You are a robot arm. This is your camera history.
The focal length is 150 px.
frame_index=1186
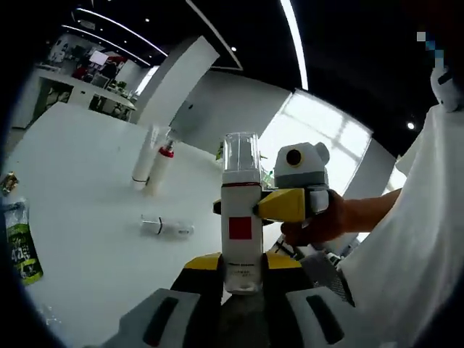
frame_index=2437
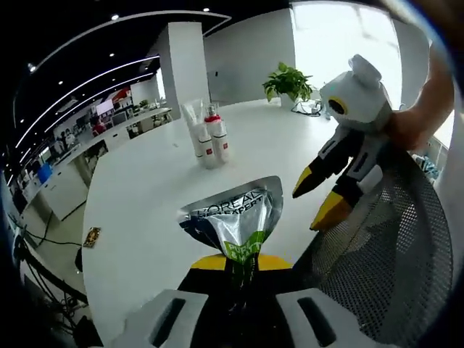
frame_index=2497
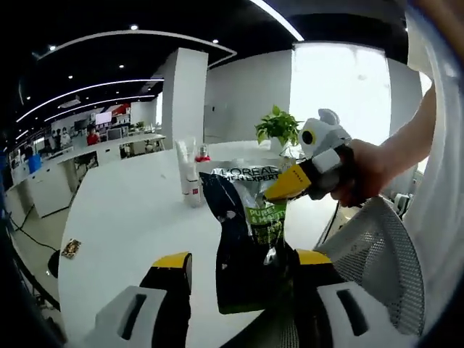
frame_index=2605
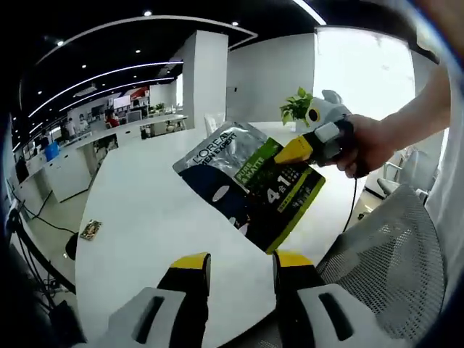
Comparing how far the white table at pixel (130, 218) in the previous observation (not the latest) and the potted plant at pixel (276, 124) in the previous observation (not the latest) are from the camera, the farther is the potted plant.
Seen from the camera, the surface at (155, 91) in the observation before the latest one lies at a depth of 13.5 feet.
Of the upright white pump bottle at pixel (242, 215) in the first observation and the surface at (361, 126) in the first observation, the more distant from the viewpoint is the surface at (361, 126) in the first observation.
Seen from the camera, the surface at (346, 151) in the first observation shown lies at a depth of 7.0 feet.
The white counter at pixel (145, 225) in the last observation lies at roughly 0.9 feet from the camera.
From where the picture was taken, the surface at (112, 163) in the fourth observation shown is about 1.7 feet away.
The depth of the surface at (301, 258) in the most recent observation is 0.3 feet.
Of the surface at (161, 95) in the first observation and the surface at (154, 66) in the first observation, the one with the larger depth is the surface at (154, 66) in the first observation.
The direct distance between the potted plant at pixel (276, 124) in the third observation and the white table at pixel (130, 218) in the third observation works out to 3.5 feet.
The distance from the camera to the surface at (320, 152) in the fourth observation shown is 0.6 feet.
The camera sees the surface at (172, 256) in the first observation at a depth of 0.8 feet.
